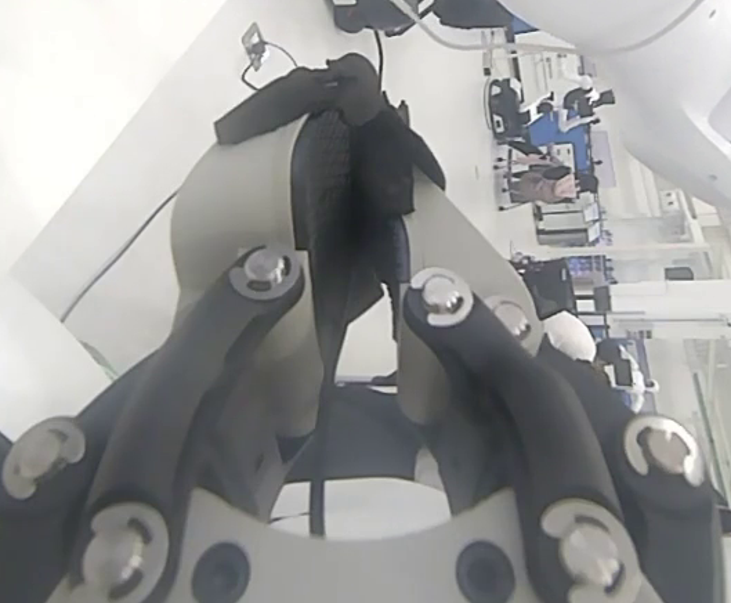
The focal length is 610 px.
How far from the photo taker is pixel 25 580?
7.4cm

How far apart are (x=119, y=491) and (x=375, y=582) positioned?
0.094ft

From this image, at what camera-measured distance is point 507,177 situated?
4838 mm

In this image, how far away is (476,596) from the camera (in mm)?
71

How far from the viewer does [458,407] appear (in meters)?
0.09

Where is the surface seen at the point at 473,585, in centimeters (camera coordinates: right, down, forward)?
(1.1, 2.6, 7.2)

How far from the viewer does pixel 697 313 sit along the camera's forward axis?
5.06 m

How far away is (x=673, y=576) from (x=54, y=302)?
1221 mm

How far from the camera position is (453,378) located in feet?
0.30

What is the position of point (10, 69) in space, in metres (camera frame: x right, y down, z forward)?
(-0.191, -0.125, 0.311)

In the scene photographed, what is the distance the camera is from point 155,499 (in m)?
0.07

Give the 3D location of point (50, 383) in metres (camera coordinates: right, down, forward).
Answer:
(-0.348, 0.077, 0.735)

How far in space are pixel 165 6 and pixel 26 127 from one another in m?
0.16

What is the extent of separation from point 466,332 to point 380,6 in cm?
243.4

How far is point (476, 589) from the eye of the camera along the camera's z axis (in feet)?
0.23

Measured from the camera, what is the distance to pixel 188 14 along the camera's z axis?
445 millimetres
